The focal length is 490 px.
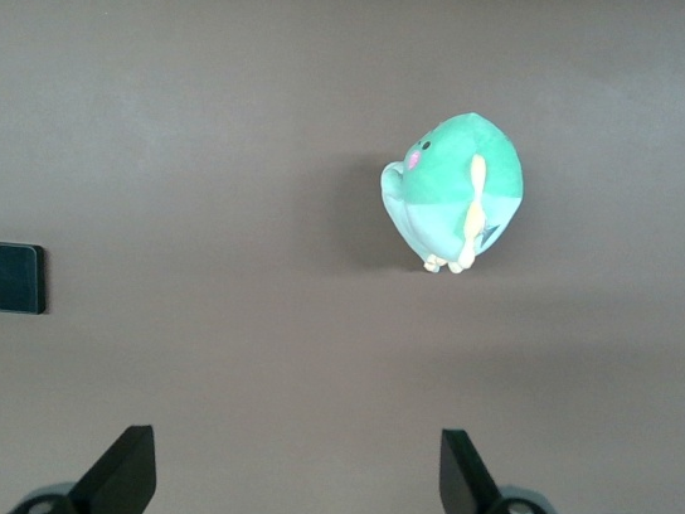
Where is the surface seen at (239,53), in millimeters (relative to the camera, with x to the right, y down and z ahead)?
(-118, -233, 557)

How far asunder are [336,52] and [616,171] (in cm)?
35.5

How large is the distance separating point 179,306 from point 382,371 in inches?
10.40

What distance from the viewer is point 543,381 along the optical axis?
611mm

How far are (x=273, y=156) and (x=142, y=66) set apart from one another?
0.182 meters

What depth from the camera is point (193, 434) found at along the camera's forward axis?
621 mm

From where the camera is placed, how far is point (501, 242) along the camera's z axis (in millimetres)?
587

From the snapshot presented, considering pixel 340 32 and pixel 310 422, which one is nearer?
pixel 340 32

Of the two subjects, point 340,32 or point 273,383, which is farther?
point 273,383

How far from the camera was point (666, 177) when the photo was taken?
0.577 metres

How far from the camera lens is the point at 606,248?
1.930ft

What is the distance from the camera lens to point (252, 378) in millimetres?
610

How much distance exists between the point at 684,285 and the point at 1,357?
0.856 m

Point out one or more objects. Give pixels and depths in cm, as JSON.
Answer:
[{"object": "phone", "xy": [10, 277], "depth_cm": 58.1}]

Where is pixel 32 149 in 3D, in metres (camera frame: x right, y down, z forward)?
(-0.370, -0.128, 0.571)

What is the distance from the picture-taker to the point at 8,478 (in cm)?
63.0

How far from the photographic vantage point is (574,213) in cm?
58.3
